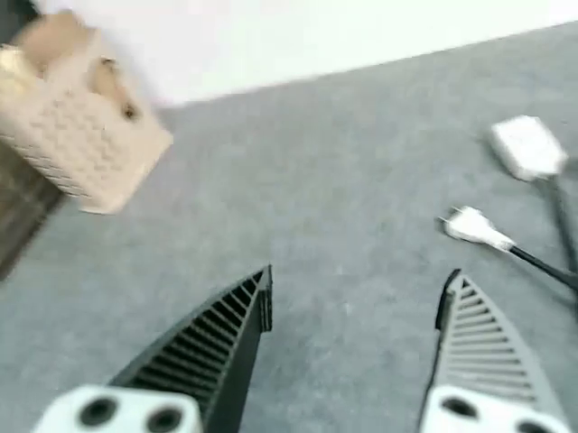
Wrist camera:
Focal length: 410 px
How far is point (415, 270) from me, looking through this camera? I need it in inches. Approximately 11.6 inches.
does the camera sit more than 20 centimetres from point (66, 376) Yes.
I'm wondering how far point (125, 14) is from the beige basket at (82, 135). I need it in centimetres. roughly 18.1 centimetres
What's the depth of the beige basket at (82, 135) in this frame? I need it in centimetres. The camera is 42.2 centimetres from the beige basket at (82, 135).
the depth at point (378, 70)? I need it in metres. Close to 0.463 metres.
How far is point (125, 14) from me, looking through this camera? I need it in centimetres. Depth: 49.9 centimetres.
